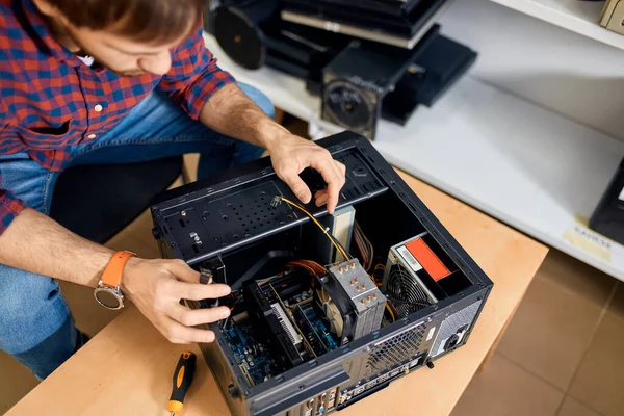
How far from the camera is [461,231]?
46.8 inches

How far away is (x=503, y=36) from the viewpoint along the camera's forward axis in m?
1.65

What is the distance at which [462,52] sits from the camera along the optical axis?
1657 millimetres

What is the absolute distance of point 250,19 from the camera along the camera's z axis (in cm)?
152

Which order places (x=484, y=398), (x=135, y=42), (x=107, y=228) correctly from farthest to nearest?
(x=484, y=398), (x=107, y=228), (x=135, y=42)

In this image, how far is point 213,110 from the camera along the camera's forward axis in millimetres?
1166

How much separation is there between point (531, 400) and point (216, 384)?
0.85m

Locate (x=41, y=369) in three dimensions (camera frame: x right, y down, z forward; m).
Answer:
(-0.51, 0.30, 1.11)

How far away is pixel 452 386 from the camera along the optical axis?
956mm

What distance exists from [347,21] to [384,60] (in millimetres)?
131

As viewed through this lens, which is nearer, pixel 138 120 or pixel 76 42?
pixel 76 42

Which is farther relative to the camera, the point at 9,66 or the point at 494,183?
the point at 494,183

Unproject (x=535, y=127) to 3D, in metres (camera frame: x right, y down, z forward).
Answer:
(0.63, -0.23, 1.66)

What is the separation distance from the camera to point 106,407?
917mm

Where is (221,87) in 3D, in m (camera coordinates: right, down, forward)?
(-0.18, -0.24, 1.17)

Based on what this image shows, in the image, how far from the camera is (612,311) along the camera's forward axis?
160 cm

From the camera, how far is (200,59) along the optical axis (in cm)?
114

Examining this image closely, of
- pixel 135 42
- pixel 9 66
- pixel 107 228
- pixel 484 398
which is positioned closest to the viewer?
pixel 135 42

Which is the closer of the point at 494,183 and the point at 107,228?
the point at 107,228

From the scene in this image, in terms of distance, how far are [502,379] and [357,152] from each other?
0.76m

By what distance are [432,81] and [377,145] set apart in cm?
22

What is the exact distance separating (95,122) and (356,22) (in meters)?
0.69

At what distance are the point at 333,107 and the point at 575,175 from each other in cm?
66
